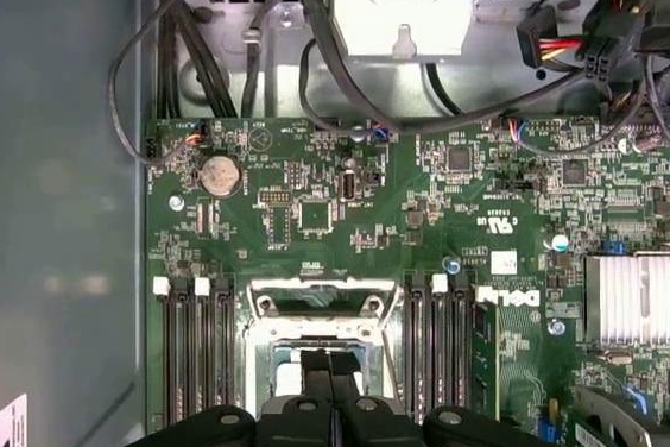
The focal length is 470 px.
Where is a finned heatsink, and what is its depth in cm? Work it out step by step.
Location: (626, 288)
Endpoints: (627, 257), (627, 344)
Size in the image = 344 - 257 = 87 px
Real size ≈ 4.3 cm
Depth = focal length * real size / size in the image = 470 * 4.3 / 87 = 23.2 cm
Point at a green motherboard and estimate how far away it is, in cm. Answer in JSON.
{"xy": [449, 247], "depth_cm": 24.0}
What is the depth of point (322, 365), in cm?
14.5
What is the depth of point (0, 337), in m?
0.133
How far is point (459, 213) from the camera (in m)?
0.240
